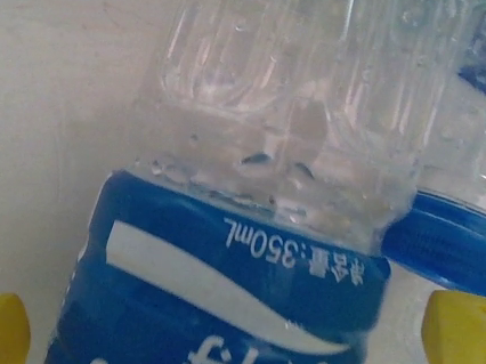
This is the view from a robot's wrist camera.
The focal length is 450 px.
(1) Is the blue cap at [446, 241] closest to the right or left edge of the photo? Format: JSON
Solution: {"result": "right"}
(2) If the camera pans steadily, which direction, left or right, makes the blue cap at [446, 241] drop out of view soonest? Format: JSON
Solution: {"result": "left"}
